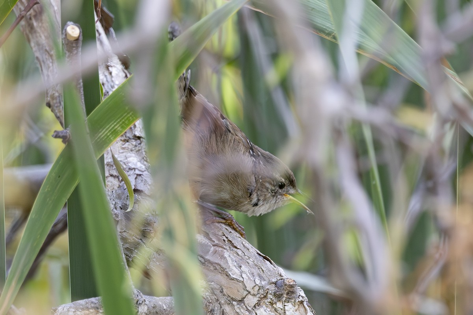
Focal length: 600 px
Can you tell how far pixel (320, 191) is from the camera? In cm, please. 34.8 centimetres
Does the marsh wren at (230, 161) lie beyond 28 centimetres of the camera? Yes
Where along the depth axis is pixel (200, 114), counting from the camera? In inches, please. 14.2 inches
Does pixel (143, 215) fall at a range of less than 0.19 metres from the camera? No
